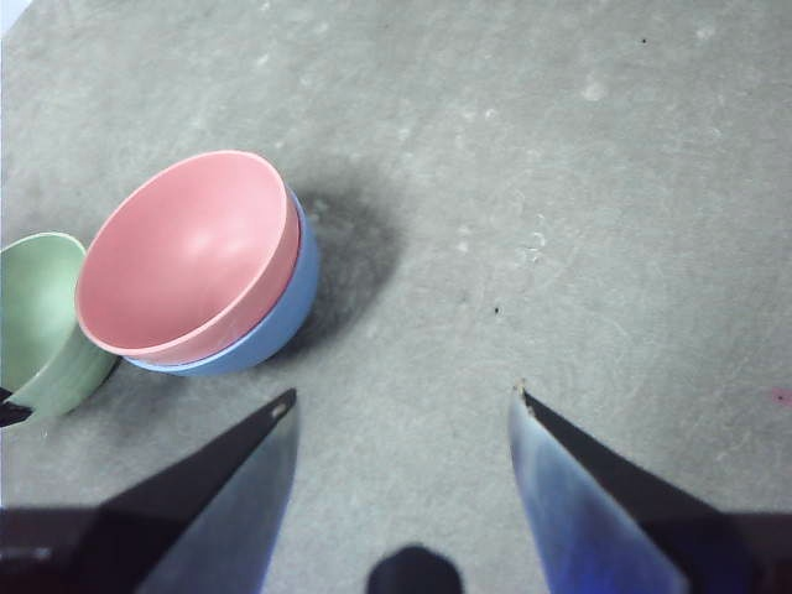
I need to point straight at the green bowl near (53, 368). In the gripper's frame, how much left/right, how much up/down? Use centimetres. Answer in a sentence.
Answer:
It's 21.5 centimetres to the left and 9.3 centimetres down in the gripper's frame.
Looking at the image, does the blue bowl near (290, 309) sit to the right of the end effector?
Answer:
no
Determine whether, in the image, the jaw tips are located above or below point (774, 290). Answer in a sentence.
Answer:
The jaw tips appear below point (774, 290) in the image.
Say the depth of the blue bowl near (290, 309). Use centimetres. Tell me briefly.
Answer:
It's about 33.0 centimetres away.
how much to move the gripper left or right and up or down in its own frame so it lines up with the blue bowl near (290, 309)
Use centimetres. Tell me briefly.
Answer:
Shift 6.8 centimetres to the left and 5.5 centimetres down.
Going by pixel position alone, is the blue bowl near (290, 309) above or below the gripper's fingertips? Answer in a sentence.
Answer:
In the image, the blue bowl near (290, 309) is above the gripper's fingertips.
